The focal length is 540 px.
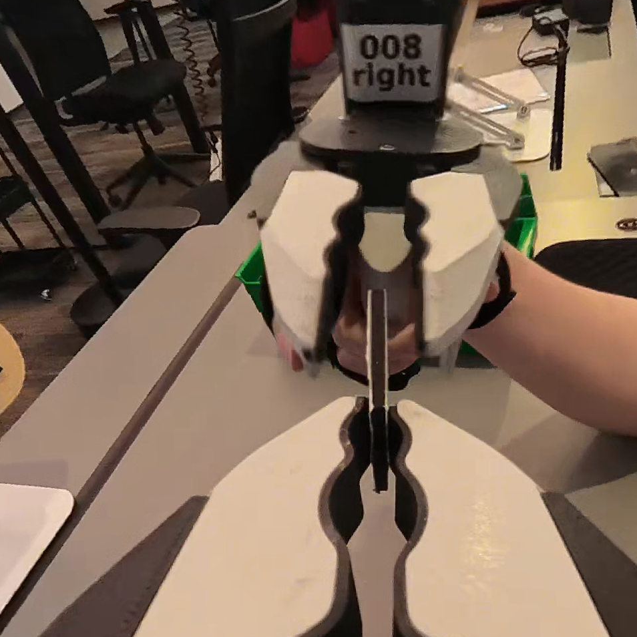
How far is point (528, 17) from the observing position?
5.529 feet

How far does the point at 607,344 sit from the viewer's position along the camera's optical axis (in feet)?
1.171

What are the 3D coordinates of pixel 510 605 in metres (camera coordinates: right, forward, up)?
(0.026, 0.065, -0.040)

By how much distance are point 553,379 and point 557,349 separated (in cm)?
2.6

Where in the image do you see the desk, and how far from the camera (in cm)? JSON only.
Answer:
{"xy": [609, 465], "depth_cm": 40.6}

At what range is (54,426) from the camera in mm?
648

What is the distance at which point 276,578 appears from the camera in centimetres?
7.3

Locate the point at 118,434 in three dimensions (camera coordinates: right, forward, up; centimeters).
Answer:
(-21.5, 60.5, -13.5)

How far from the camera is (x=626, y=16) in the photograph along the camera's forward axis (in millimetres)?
1497

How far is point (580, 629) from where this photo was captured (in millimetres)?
60

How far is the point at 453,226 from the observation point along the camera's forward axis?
17.1cm

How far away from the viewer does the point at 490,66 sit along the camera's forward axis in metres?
1.435
